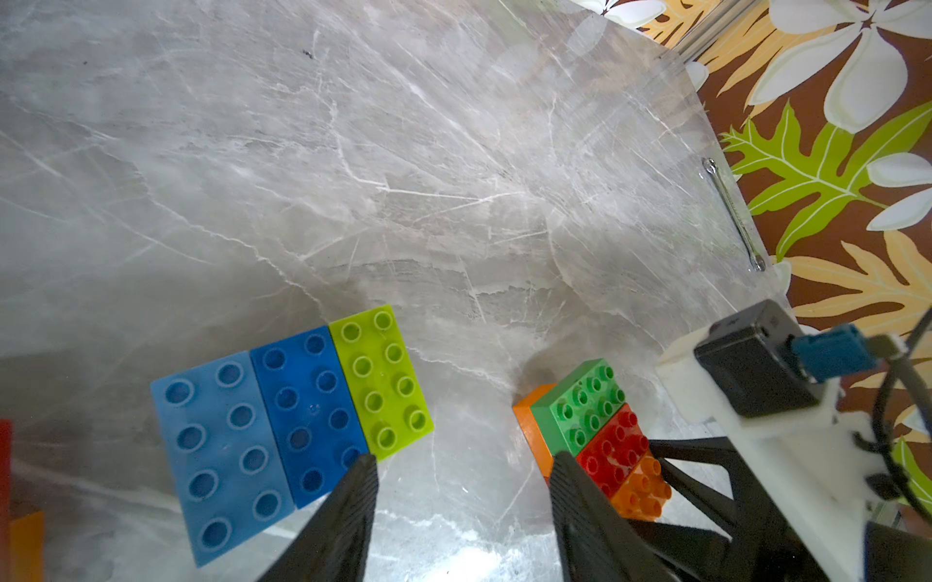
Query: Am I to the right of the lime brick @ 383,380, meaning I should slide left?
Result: yep
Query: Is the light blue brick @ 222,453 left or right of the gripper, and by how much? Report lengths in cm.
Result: Roughly 8.9 cm to the left for the light blue brick @ 222,453.
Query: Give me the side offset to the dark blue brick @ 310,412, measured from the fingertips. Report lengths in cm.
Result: About 6.4 cm to the left, I think.
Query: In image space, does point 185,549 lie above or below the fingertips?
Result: Point 185,549 appears below the fingertips in the photo.
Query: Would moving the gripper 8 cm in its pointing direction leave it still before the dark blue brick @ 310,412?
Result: nope
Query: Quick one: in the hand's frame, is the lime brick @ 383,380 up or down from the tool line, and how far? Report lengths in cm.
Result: The up/down offset of the lime brick @ 383,380 from the tool axis, in the end effector's frame, is 2.1 cm down.
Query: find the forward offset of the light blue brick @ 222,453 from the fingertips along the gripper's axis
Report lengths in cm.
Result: 2.0 cm.
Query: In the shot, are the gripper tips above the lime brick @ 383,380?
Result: Nope.
